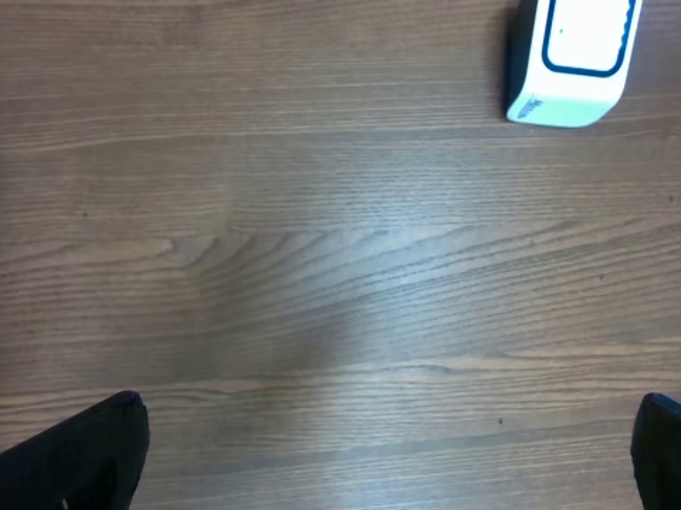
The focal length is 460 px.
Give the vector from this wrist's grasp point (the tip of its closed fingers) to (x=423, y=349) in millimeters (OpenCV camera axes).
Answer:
(68, 52, 318)

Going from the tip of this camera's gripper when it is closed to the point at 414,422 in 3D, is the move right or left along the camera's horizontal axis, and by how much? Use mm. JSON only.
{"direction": "right", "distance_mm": 59}

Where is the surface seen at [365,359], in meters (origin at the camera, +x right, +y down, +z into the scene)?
(0.023, 0.093, 0.411)

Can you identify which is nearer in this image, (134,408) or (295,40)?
(134,408)

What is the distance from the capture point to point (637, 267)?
424mm

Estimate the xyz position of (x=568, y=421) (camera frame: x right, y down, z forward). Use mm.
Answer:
(214, 157, 412)

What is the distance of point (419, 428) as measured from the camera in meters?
0.409

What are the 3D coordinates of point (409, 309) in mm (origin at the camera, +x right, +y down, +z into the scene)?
(63, 50, 415)

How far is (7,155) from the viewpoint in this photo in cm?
41.4

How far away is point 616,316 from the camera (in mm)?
420

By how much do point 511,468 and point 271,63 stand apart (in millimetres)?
432

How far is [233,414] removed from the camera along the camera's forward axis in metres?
0.405

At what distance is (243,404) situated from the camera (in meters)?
0.406

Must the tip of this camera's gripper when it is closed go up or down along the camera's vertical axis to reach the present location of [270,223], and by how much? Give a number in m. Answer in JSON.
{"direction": "up", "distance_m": 0.062}

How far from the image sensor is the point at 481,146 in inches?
16.80

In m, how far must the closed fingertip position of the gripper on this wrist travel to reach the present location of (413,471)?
0.355

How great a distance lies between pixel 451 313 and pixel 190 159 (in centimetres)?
27.1

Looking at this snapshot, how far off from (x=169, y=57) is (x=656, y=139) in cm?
47.1

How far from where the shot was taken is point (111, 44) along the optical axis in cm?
42.3

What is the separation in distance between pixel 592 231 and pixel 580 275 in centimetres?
4.5

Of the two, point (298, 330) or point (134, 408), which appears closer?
point (134, 408)

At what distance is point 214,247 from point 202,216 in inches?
1.17

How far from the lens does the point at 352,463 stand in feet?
1.329

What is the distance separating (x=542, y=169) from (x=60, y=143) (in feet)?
1.423
